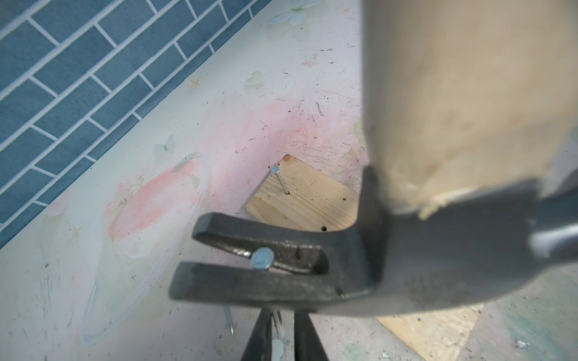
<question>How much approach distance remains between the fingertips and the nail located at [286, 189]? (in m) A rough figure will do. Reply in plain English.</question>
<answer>About 0.13m along the axis.</answer>
